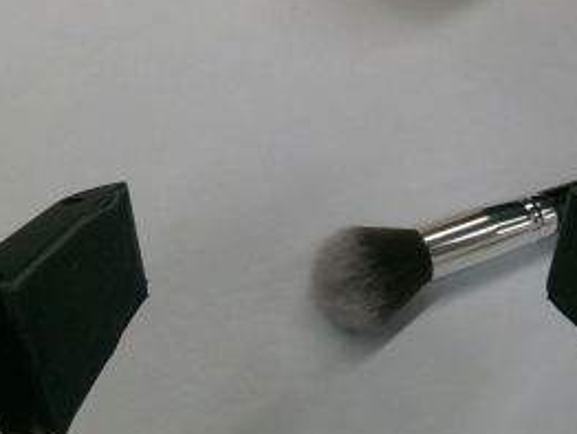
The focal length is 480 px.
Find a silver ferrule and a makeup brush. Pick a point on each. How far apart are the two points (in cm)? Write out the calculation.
Silver ferrule: at (472, 236), depth ≈ 16.3 cm
Makeup brush: at (379, 263), depth ≈ 14.8 cm
Gap across the image ≈ 3.5 cm
Depth gap = 16.3 - 14.8 = 1.5 cm
Total distance = sqrt(gap across the image^2 + depth gap^2) = sqrt(3.5^2 + 1.5^2) = 3.8 cm
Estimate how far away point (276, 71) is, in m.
0.236
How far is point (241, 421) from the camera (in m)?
0.147
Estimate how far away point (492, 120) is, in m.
0.213
